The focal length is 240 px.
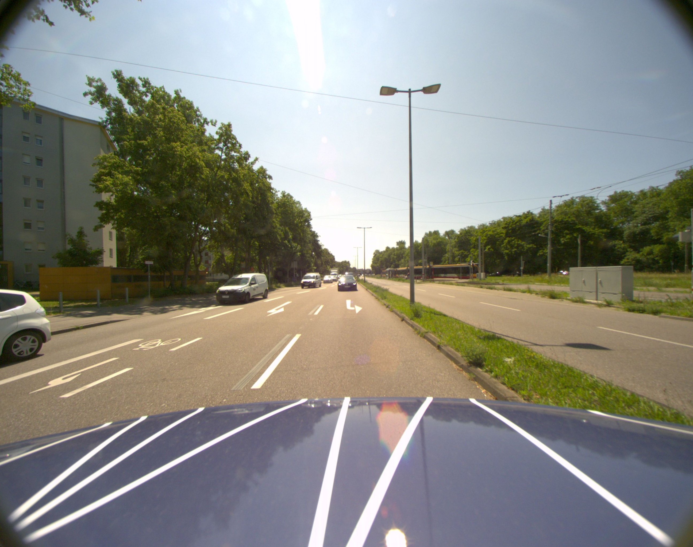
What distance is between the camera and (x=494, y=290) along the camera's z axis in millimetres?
20971

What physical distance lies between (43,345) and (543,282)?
130 feet

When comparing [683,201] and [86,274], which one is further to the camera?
[683,201]

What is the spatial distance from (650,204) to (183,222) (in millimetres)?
92581

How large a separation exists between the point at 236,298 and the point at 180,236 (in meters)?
7.34

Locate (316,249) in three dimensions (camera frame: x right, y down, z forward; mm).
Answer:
(-9031, -7723, 70432)

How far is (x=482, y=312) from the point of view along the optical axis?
33.0 feet

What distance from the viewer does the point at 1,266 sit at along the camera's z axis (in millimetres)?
27355

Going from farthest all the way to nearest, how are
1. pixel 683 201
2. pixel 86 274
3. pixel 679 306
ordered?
pixel 683 201
pixel 86 274
pixel 679 306

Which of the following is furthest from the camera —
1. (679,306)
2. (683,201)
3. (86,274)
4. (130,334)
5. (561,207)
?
(561,207)

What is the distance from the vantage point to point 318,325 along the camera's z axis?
8.02m

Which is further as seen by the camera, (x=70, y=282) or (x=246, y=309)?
(x=70, y=282)

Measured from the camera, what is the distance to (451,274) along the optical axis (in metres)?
54.8

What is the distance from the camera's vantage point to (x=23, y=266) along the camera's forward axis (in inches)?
1150

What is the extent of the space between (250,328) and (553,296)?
15897 mm

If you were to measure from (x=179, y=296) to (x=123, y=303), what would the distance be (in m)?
3.54

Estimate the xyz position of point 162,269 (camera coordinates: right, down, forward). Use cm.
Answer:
(-1374, -48, 1801)

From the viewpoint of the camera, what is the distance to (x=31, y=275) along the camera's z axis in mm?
29696

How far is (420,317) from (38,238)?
46.8 meters

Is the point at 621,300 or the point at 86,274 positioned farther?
the point at 86,274

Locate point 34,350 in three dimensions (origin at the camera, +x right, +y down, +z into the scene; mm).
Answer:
(-6543, 1551, 5072)

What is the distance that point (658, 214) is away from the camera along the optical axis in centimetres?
5470

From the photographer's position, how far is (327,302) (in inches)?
575
